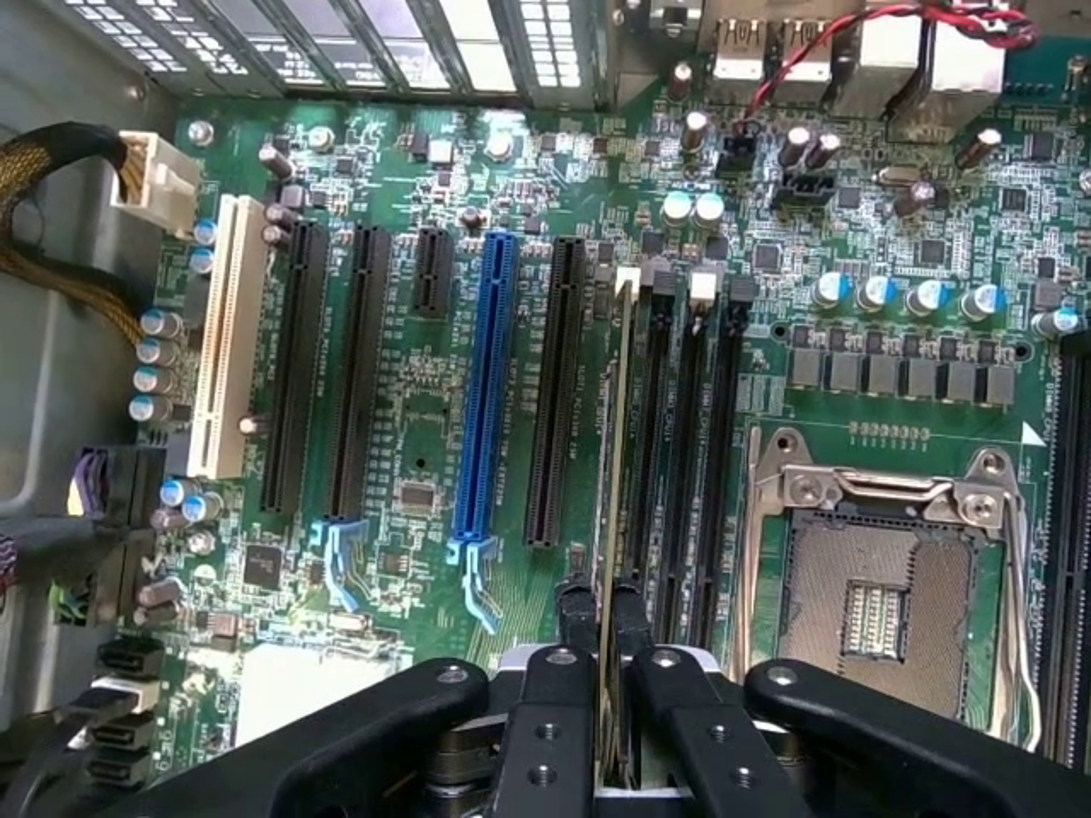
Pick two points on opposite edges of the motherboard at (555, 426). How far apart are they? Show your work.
Actual size: about 27.2 cm
Edge pixels: (144, 438), (1055, 413)
Size in pixels = sqrt((1055 - 144)^2 + (438 - 413)^2) = 911 px
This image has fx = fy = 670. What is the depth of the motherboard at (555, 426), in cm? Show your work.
Distance from the camera = focal length * actual size / size in pixels = 670 * 27.2 / 911 = 20.0 cm
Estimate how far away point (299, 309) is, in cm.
20.3
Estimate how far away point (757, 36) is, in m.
0.182
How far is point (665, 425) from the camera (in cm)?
19.4
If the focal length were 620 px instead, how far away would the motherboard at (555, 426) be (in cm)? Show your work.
Distance from the camera = focal length * actual size / size in pixels = 620 * 27.2 / 911 = 18.5 cm
